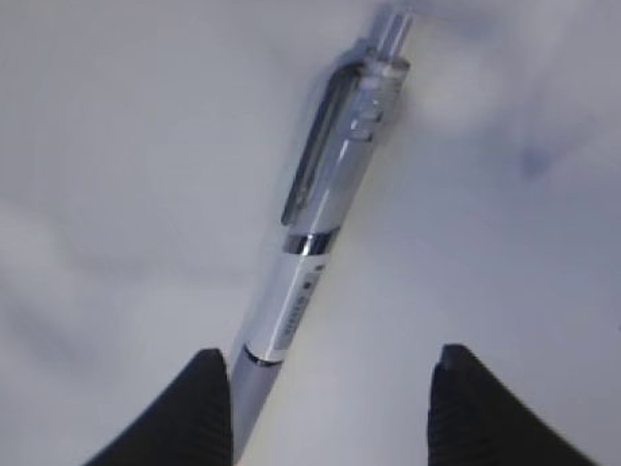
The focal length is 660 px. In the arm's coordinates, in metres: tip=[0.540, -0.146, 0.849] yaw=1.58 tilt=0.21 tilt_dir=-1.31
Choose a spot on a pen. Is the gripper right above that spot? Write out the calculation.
Pen: at (323, 212)
Spot straight below the gripper: (364, 232)
Offset right in the picture ≈ -0.010 m
Offset up in the picture ≈ 0.008 m
Picture right, in the arm's axes = (cos(yaw), sin(yaw)) = (cos(1.58), sin(1.58)) = (-0.009, 1.000)
Picture up, in the arm's axes = (-sin(yaw), cos(yaw)) = (-1.000, -0.009)
Move = offset right × picture right + offset up × picture up = -0.010 × (-0.009, 1.000) + 0.008 × (-1.000, -0.009) = (-0.008, -0.010) m
Goal = tip + move = (0.540, -0.146) + (-0.008, -0.010) = (0.532, -0.156) m
Distance to move = √((-0.008)² + (-0.010)²) = 0.013 m
Lined up (within 0.02 m)? 0.013 < 0.02, so yes
